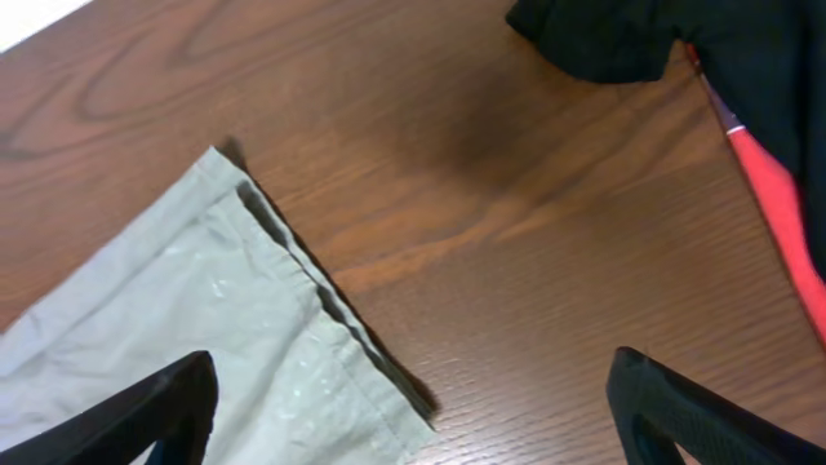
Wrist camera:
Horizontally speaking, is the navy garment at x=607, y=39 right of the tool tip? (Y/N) Y.
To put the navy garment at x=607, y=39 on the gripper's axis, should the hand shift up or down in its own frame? up
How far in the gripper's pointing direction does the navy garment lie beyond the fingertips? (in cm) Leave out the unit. 20.4
